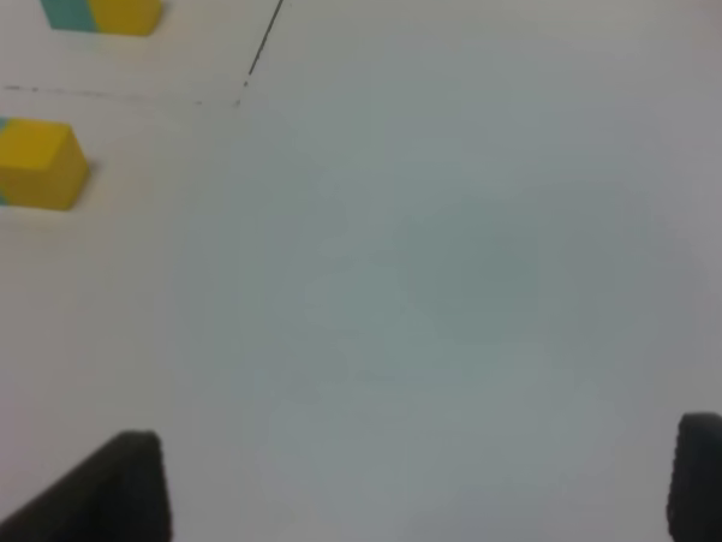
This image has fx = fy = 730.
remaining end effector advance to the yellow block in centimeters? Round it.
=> around 33 cm
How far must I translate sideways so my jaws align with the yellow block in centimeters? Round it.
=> left by 19 cm
